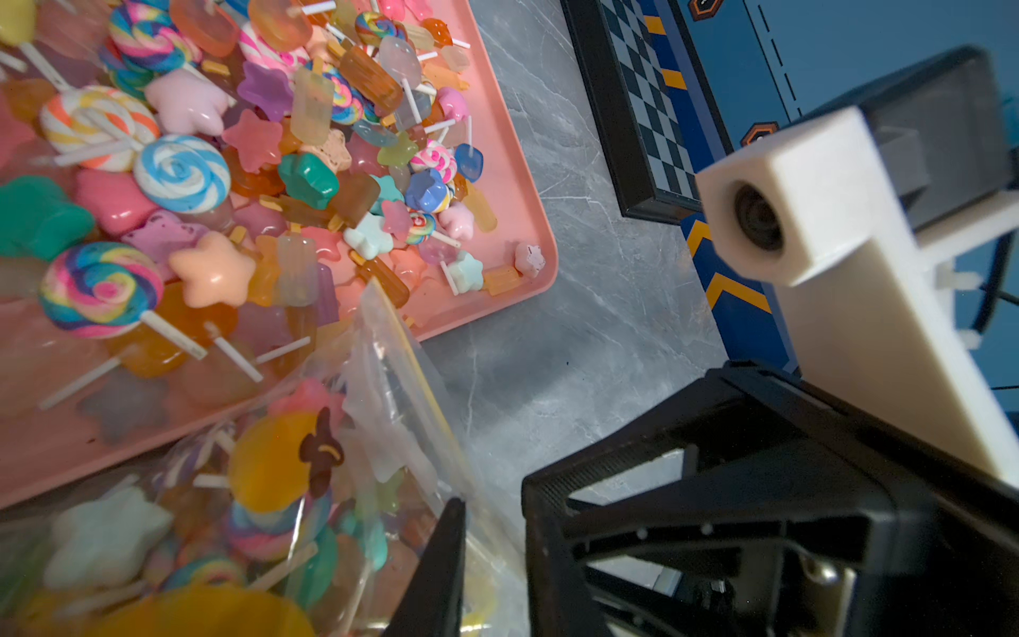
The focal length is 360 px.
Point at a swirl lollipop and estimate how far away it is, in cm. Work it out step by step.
Position in the image: (182, 173)
Edges: (161, 207), (206, 142)
Size in the image = sqrt((206 - 161)^2 + (207 - 142)^2) = 79 px
True size ≈ 2.7 cm
Depth = focal length * true size / size in the image = 360 * 2.7 / 79 = 12.3 cm
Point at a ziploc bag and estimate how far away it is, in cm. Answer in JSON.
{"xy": [199, 542], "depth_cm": 9.8}
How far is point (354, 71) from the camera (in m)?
0.162
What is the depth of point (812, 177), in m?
0.075
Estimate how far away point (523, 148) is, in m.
0.300
